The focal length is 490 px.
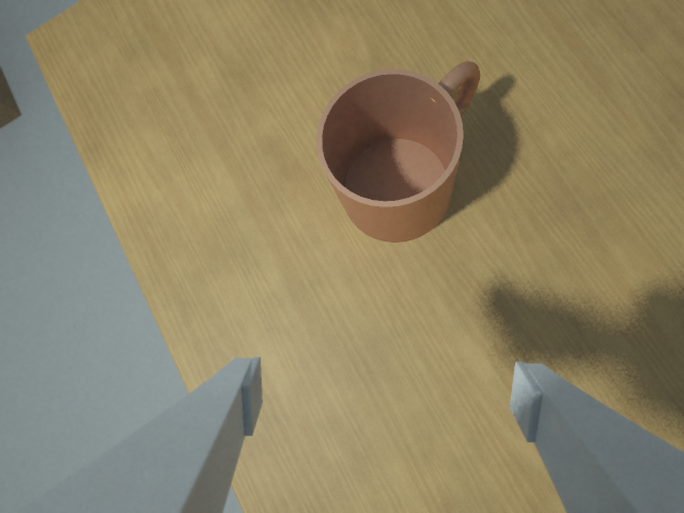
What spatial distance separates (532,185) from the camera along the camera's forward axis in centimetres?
32.4

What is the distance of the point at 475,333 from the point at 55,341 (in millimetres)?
1117

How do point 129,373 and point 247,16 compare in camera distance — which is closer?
point 247,16

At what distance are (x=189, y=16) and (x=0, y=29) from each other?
1296 mm

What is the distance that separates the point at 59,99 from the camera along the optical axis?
1.297 feet

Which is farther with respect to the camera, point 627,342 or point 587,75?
point 587,75

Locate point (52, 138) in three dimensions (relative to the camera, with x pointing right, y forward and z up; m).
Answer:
(-0.728, 1.230, 0.298)

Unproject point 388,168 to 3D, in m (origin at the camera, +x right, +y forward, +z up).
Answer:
(0.032, 0.338, 0.061)

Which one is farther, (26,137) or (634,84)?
(26,137)

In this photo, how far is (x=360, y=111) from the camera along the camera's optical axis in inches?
11.45

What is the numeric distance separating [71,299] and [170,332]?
0.948 m

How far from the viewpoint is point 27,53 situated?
4.231ft

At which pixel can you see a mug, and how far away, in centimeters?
(395, 148), 34.0 centimeters

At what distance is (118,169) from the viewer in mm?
375

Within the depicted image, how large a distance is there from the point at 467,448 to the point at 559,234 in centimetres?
14.8

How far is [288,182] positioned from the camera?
0.352 metres

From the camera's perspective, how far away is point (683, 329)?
0.295 metres

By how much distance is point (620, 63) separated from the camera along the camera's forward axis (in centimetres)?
33.0
